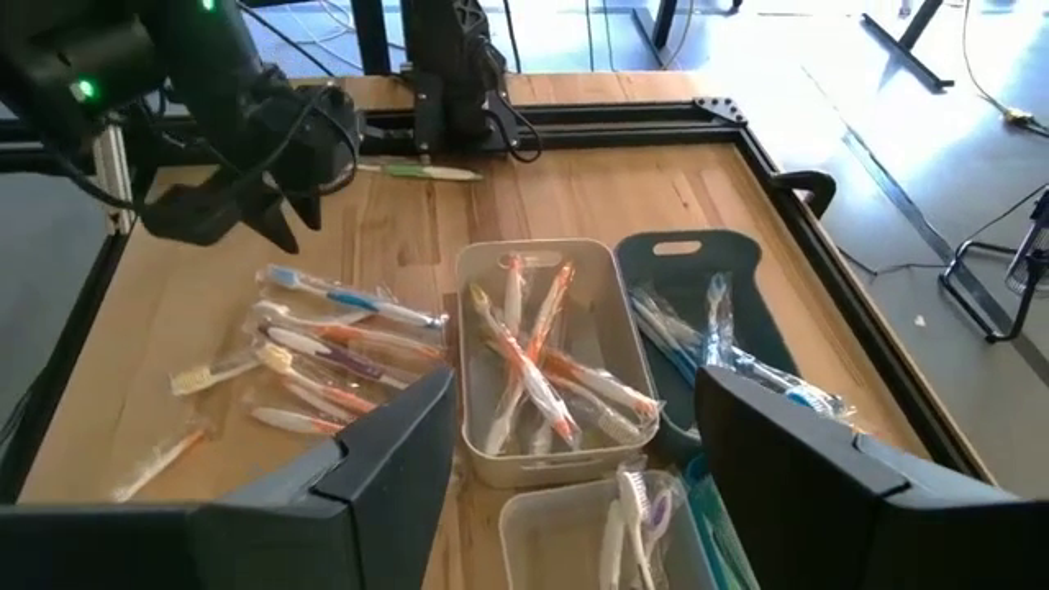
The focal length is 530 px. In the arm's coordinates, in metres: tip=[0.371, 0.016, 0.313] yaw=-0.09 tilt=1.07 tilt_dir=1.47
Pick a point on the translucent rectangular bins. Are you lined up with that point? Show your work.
Translucent rectangular bins: at (615, 353)
Spot straight below the gripper: below the image
Offset right in the image: about 0.062 m
Offset up in the image: about 0.199 m
Image right, in the arm's axes = (cos(yaw), sin(yaw)) = (cos(-0.09), sin(-0.09)) = (0.996, -0.090)
Image up, in the arm's axes = (-sin(yaw), cos(yaw)) = (0.090, 0.996)
Move = offset right * image right + offset up * image up = 0.062 * (0.996, -0.090) + 0.199 * (0.090, 0.996) = (0.080, 0.193) m
Goal = tip + move = (0.371, 0.016) + (0.080, 0.193) = (0.451, 0.209) m
Distance to move = sqrt(0.080^2 + 0.193^2) = 0.209 m
Lined up (within 0.02 m)? 0.209 >= 0.02, so no
